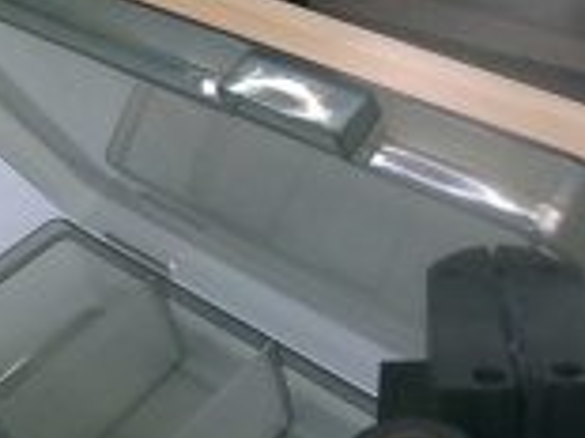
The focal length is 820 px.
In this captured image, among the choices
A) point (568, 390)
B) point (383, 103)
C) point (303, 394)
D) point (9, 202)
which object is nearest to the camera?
point (568, 390)

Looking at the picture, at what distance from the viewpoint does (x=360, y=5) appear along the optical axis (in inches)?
71.80

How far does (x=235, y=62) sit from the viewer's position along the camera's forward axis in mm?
107

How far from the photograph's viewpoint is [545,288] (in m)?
0.09

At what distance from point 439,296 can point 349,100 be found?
25 millimetres

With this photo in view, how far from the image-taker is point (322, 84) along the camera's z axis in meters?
0.10

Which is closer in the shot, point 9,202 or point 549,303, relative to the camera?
point 549,303

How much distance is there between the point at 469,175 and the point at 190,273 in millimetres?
176

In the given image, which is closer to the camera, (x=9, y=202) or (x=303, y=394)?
(x=303, y=394)

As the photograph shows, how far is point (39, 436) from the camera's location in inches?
9.82

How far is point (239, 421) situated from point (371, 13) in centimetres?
165.5

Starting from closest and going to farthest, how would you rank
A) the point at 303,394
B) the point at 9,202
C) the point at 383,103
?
the point at 383,103 → the point at 303,394 → the point at 9,202

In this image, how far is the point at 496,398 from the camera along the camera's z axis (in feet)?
0.25

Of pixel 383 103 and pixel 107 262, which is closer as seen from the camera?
pixel 383 103

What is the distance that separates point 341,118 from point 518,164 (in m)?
0.02

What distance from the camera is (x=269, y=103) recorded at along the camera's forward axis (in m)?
0.10

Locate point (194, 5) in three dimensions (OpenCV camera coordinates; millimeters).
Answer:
(-56, -128, 516)

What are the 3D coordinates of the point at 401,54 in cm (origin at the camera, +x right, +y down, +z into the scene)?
(6.2, -9.0, 45.4)

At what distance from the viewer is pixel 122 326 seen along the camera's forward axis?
0.26 metres

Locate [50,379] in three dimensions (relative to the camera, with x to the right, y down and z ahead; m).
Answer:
(-0.068, 0.046, 0.246)

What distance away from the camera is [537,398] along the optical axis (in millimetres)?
74

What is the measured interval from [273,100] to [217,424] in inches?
5.73

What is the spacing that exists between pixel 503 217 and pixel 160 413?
0.679 feet
